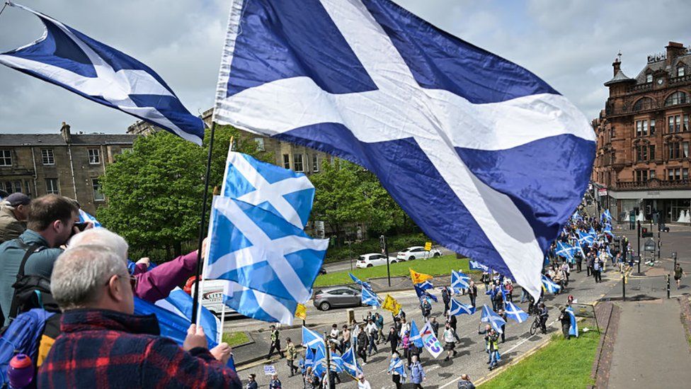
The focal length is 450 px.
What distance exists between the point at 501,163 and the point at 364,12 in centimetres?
217

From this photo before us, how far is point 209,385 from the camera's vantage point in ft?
6.79

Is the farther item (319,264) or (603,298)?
(603,298)

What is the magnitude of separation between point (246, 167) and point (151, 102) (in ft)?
10.3

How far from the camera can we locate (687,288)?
28078mm

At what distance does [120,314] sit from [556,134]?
4.35 meters

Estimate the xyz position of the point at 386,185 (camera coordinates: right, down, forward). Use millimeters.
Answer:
(447, -92, 4895)

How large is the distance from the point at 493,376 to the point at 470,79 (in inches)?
617

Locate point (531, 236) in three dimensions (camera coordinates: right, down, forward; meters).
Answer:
(1.94, 0.44, 4.74)

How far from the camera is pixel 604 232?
1692 inches

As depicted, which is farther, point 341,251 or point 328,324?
point 341,251

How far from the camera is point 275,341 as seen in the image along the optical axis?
22141 millimetres

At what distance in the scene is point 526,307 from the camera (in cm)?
2784

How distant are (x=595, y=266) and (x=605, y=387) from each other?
59.6 feet

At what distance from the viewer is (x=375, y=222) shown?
53.1 meters

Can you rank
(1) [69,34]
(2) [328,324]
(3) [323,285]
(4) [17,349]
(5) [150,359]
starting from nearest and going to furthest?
(5) [150,359] → (4) [17,349] → (1) [69,34] → (2) [328,324] → (3) [323,285]

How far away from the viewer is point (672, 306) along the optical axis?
24.5 m

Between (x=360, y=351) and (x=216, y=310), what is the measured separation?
34.0ft

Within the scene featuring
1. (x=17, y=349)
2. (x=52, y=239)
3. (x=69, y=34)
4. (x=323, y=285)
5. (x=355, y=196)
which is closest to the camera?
(x=17, y=349)

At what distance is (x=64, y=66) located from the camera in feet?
25.8

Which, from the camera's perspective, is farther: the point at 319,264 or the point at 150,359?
the point at 319,264

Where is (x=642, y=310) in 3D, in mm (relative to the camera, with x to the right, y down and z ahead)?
(15900, 6216, 24297)

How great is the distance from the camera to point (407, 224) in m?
59.1
